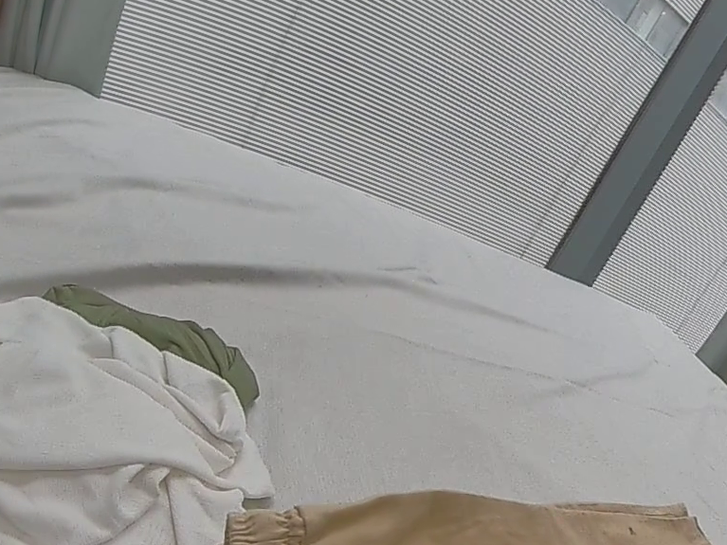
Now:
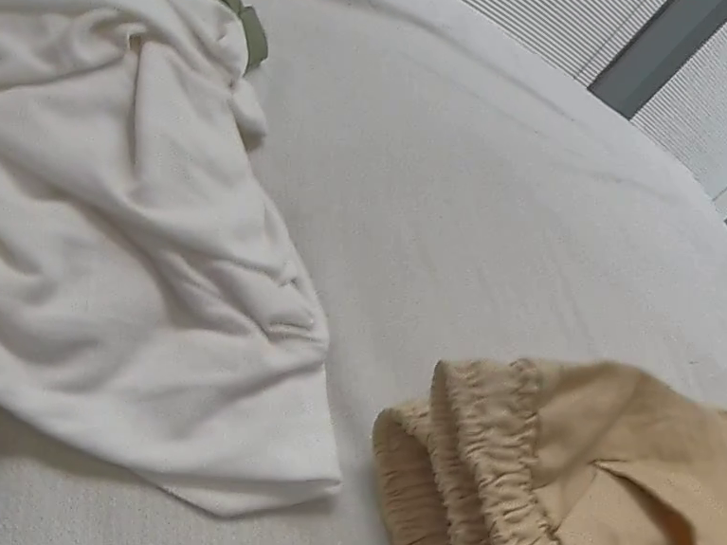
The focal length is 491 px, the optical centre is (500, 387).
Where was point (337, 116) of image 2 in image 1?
[328, 436]
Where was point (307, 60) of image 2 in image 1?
[293, 373]
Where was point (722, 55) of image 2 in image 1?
[667, 194]
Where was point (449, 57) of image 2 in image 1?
[416, 304]
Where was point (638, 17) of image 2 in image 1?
[584, 179]
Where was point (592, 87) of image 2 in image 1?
[556, 252]
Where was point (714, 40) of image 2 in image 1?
[656, 183]
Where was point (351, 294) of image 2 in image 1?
out of view
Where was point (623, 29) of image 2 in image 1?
[572, 194]
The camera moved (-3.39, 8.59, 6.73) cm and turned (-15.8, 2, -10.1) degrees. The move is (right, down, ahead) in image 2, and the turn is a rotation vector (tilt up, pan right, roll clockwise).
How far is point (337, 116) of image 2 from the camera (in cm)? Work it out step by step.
Same point in image 1: (328, 436)
Lens distortion: too large to triangulate
Estimated depth: about 27.5 cm
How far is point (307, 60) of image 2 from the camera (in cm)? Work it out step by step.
Same point in image 1: (293, 373)
Lens distortion: too large to triangulate
Estimated depth: about 29.0 cm
